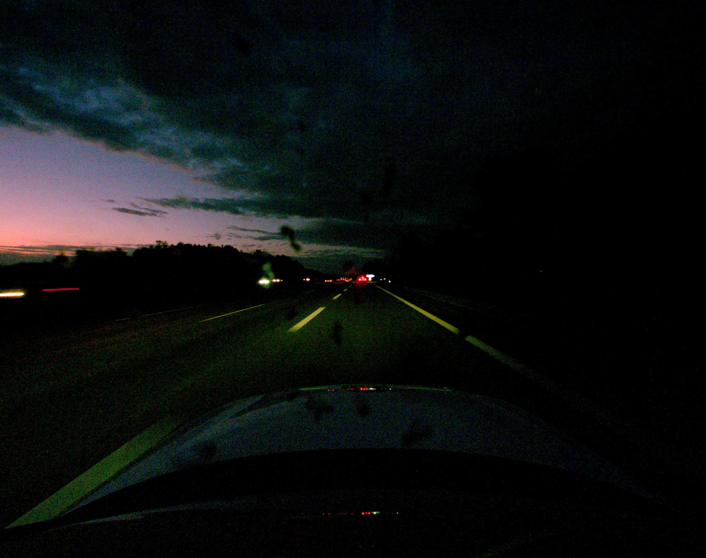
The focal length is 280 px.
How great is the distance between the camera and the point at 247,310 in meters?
13.7

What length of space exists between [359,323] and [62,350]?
23.8 feet

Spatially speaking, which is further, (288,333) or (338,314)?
(338,314)

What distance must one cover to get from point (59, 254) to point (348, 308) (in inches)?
3929

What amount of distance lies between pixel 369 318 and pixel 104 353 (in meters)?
7.15

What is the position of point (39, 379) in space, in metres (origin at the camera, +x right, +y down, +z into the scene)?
(-4.96, 1.57, 4.63)

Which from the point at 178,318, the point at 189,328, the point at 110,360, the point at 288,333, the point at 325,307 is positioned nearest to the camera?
the point at 110,360

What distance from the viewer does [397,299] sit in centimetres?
1847

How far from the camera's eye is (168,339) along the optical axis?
7.38 m

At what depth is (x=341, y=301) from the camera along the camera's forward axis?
58.0ft

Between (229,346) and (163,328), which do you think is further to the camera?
(163,328)

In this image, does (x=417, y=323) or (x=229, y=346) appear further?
(x=417, y=323)

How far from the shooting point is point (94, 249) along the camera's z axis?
75.7m

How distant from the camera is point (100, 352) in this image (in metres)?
6.21

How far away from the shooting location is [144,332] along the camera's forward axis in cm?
858

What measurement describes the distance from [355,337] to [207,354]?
10.8 ft

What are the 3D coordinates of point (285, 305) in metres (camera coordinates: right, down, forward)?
(-3.85, 1.48, 16.31)

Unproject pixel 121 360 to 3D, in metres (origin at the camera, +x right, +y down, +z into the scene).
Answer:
(-4.47, 1.55, 5.61)

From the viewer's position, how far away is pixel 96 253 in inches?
2885

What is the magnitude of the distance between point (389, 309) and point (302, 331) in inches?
232

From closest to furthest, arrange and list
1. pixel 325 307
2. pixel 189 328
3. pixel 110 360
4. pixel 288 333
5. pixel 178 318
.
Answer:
pixel 110 360 < pixel 288 333 < pixel 189 328 < pixel 178 318 < pixel 325 307

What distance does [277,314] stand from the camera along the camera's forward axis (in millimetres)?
12009

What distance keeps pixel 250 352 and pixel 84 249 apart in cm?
9504
